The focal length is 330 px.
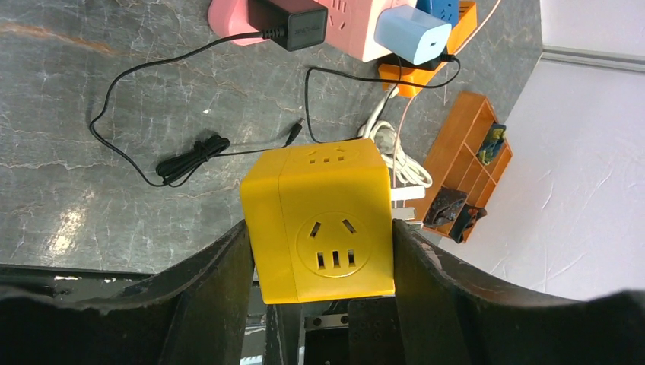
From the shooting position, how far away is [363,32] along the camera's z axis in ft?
0.844

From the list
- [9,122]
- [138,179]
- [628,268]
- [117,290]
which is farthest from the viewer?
[628,268]

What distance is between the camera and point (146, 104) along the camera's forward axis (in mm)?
249

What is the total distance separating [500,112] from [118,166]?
2.657 ft

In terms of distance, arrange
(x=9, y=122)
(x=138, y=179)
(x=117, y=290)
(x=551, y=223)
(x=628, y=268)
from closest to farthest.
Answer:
(x=9, y=122) → (x=138, y=179) → (x=117, y=290) → (x=628, y=268) → (x=551, y=223)

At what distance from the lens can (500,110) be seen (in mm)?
787

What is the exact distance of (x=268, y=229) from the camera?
12.9 cm

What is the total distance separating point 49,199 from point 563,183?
3.050ft

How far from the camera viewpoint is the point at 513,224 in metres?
0.807

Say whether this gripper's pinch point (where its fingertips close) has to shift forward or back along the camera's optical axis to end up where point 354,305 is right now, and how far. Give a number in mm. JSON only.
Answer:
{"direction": "forward", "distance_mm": 82}

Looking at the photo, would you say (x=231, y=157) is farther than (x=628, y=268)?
No

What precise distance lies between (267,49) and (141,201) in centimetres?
17.3

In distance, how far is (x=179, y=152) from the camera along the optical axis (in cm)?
28.3

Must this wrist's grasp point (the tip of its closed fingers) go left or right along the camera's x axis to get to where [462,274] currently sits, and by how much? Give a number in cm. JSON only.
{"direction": "right", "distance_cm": 3.7}

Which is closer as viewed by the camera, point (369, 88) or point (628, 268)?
point (369, 88)

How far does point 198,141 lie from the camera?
289 mm

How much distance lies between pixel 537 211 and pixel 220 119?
786 mm

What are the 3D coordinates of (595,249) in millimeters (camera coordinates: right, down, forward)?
(583, 144, 707)

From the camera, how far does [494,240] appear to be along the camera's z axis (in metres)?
0.823

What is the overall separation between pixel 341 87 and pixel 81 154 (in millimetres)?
262

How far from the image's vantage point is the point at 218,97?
0.287m

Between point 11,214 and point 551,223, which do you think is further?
point 551,223

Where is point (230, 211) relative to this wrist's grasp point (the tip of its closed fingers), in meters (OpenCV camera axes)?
(-0.100, 0.010, 0.196)

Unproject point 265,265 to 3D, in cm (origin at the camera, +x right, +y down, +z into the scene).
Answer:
(-2.6, 3.4, 13.5)

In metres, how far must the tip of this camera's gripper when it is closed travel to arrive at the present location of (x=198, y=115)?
0.187

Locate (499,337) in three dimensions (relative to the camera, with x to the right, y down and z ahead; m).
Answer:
(0.030, 0.026, 0.056)

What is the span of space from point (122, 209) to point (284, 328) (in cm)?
17.9
